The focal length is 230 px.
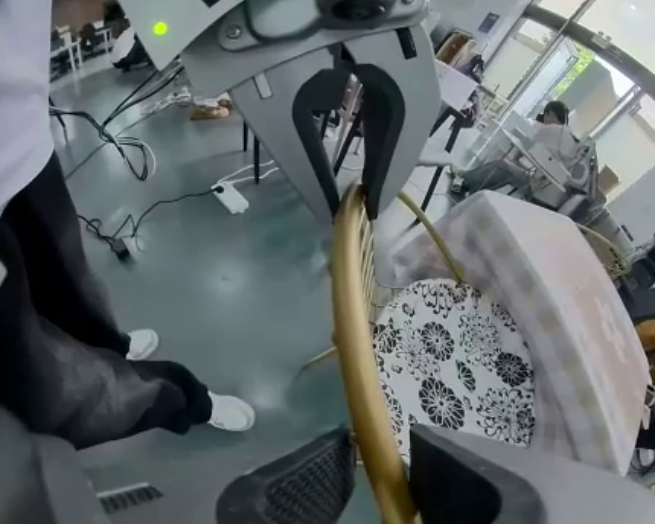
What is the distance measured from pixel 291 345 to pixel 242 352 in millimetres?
176

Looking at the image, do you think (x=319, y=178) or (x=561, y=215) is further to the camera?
(x=561, y=215)

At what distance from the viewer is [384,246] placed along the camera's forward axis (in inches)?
49.64

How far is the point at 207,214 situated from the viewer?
1.083m

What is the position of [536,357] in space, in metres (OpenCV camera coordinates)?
(0.366, 0.156, 0.273)

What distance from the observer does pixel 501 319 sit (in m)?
0.351

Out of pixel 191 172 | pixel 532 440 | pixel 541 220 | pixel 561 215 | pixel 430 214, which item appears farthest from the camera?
pixel 430 214

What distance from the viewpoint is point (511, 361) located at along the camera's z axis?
0.316 m

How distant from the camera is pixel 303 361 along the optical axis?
2.598 feet

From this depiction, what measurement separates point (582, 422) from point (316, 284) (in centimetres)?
95.3

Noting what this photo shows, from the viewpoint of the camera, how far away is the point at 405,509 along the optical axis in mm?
59

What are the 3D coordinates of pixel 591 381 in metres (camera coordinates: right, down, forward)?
(0.408, 0.169, 0.176)

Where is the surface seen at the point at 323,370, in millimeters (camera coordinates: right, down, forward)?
(-26, 392, 782)

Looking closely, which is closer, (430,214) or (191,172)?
(191,172)

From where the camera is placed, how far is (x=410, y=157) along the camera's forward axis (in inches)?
4.96

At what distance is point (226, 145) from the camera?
140.8 centimetres

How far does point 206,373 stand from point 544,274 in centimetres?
97.4

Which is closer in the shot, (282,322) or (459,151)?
(282,322)

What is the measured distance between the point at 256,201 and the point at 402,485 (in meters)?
1.244

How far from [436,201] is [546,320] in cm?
157.3

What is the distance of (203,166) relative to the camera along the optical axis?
49.69 inches

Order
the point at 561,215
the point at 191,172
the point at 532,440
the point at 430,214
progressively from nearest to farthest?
the point at 532,440 < the point at 561,215 < the point at 191,172 < the point at 430,214

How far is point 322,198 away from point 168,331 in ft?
2.927
